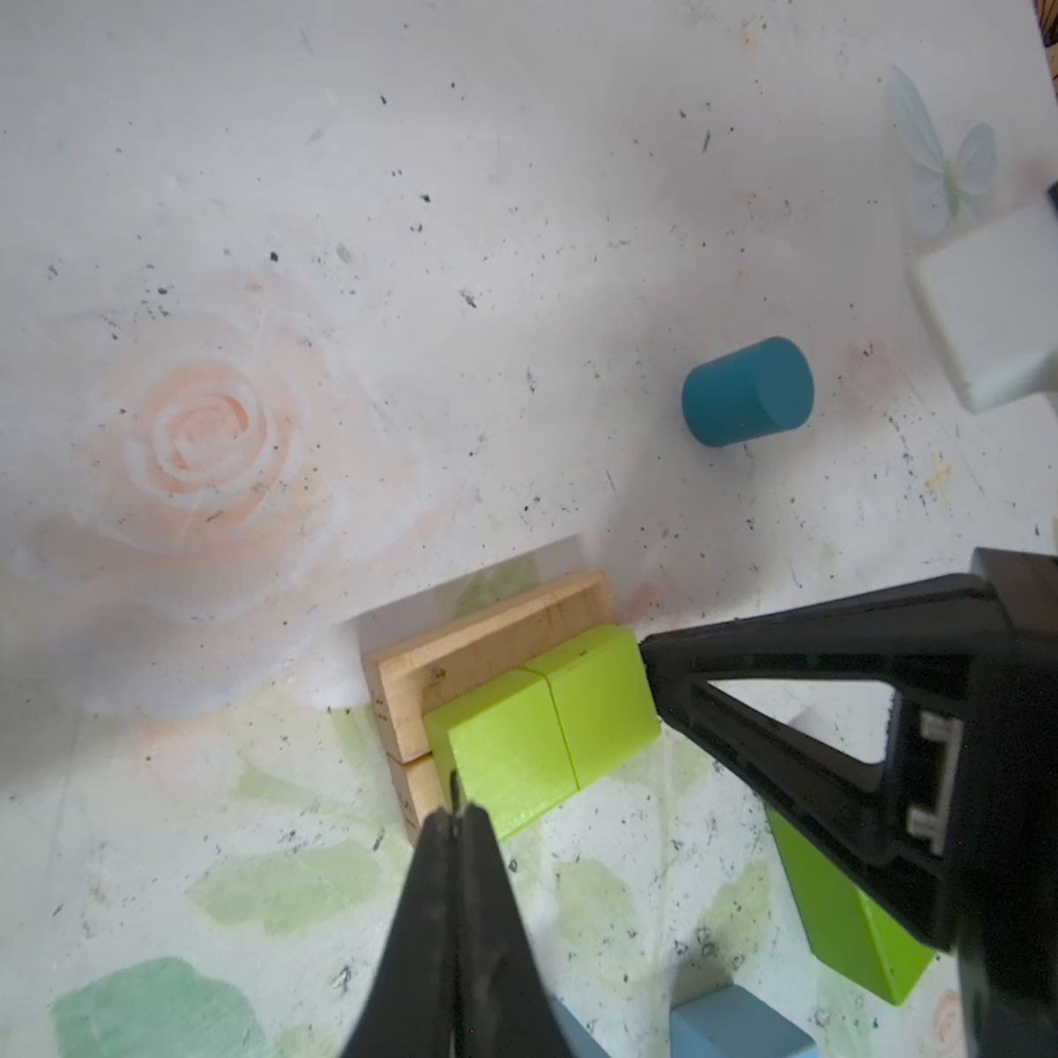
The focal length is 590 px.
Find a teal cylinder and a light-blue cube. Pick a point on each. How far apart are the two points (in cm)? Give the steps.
Teal cylinder: at (747, 394), depth ≈ 19.5 cm
Light-blue cube: at (705, 1019), depth ≈ 18.9 cm
Difference across the image ≈ 18.7 cm
Depth difference = 19.5 − 18.9 = 0.6 cm
Straight-line distance = √(difference across the image² + depth difference²) = √(18.7² + 0.6²) = 18.7 cm
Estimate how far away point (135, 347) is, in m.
0.14
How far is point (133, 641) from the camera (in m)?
0.14
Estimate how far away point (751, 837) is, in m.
0.21
